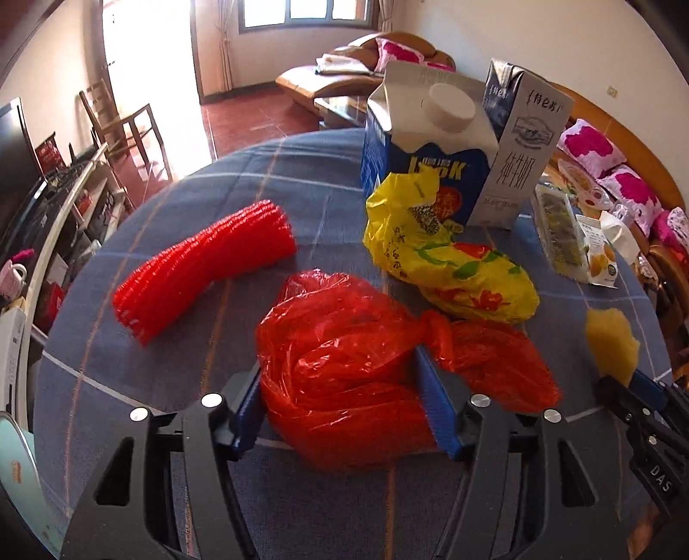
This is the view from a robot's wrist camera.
The camera is separated from pixel <504, 334> by 110 millimeters.
Comparing how far pixel <454, 327> and pixel <288, 229> are from the camera, the nearer is pixel <454, 327>.
The estimated depth of pixel <349, 301> from the camera is 106 millimeters.
In camera coordinates, pixel <418, 483> has a depth of 91 millimeters.
In the depth comparison of pixel <332, 154> and pixel <425, 419>, the closer one is pixel <425, 419>.
Pixel <332, 154> and pixel <454, 327> sit about 191 millimeters from each other.
